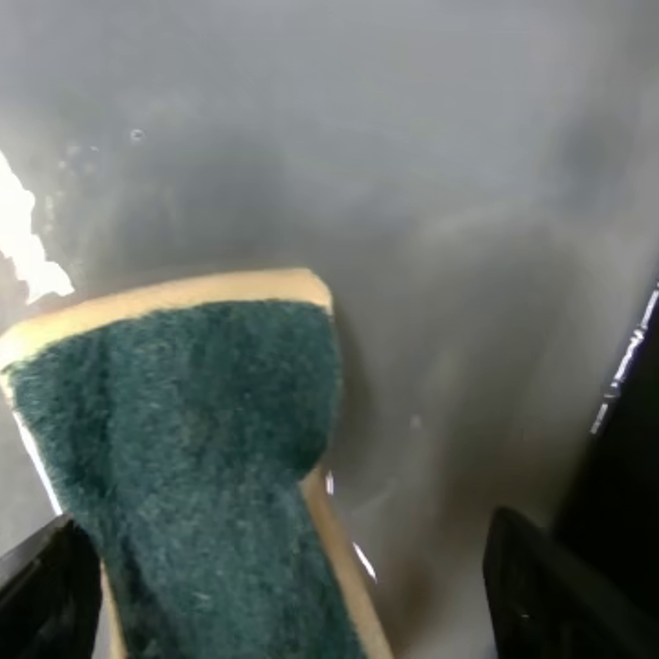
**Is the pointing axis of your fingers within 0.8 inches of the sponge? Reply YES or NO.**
NO

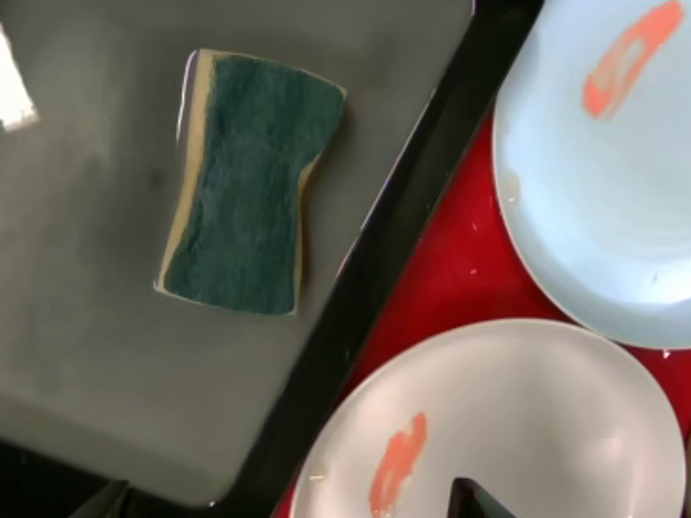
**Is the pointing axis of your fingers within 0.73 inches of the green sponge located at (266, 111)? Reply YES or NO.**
NO

